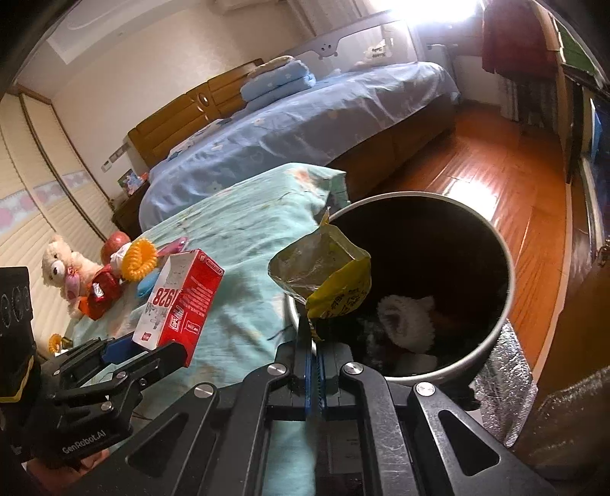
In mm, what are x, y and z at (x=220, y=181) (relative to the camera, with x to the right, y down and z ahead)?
(-240, -218, 574)

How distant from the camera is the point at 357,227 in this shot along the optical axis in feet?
0.870

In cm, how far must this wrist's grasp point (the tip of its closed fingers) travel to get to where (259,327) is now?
5.7

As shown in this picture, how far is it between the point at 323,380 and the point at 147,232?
599 mm

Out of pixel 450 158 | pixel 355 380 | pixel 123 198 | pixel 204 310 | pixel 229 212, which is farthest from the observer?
pixel 123 198

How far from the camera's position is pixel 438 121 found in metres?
1.061

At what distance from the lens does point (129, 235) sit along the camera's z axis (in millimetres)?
1792

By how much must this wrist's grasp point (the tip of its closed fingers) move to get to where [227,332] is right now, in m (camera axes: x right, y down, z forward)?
(-0.067, 0.021, 0.047)

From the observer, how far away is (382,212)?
0.259 metres

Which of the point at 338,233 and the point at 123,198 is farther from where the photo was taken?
the point at 123,198

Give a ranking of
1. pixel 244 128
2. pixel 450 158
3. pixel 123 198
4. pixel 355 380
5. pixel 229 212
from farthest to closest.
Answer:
1. pixel 123 198
2. pixel 450 158
3. pixel 244 128
4. pixel 229 212
5. pixel 355 380

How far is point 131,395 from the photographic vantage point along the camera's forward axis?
8.3cm

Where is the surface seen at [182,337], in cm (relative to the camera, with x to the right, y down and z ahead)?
(-9.0, 5.3, 14.3)

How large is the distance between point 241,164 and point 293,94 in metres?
1.186

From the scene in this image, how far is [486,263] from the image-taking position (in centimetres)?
18.1

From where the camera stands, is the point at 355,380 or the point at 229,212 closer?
the point at 355,380

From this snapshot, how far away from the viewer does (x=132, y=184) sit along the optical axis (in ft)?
5.644

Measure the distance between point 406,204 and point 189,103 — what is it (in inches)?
104.39

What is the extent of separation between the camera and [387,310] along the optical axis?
282 mm

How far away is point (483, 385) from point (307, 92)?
1606 mm

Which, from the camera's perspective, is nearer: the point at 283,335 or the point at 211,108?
the point at 283,335

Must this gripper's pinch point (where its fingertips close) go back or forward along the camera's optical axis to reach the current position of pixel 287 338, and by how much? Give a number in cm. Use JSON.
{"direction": "forward", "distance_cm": 4.8}

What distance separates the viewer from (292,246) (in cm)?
11.9

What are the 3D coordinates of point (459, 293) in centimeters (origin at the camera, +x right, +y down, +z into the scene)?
(17.8, 3.7, 23.8)

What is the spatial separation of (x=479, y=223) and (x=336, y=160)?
2.239ft

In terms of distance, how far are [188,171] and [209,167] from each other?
62mm

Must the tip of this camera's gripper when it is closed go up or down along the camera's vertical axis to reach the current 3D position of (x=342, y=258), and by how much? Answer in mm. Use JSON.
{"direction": "up", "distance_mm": 38}
